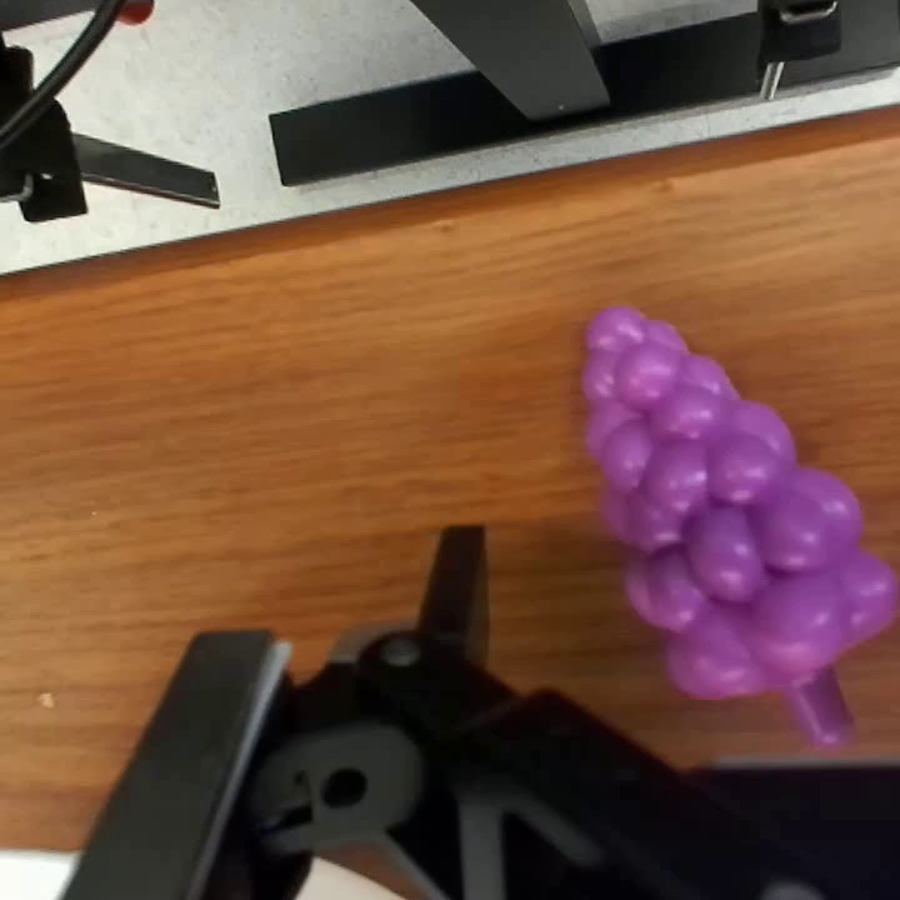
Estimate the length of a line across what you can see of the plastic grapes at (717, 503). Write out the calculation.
Physical span: about 8.6 cm
Edge pixels: (612, 308), (845, 739)
Span in pixels = sqrt((845 - 612)^2 + (739 - 308)^2) = 490 px
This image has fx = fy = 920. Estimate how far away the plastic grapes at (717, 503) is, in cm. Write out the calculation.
Distance from the camera = focal length * physical span / span in pixels = 920 * 8.6 / 490 = 16.1 cm
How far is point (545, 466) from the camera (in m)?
0.178
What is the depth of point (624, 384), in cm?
16.3
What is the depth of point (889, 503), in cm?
16.9
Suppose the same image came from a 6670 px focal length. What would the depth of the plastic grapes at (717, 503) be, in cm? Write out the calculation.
Distance from the camera = focal length * physical span / span in pixels = 6670 * 8.6 / 490 = 117.1 cm
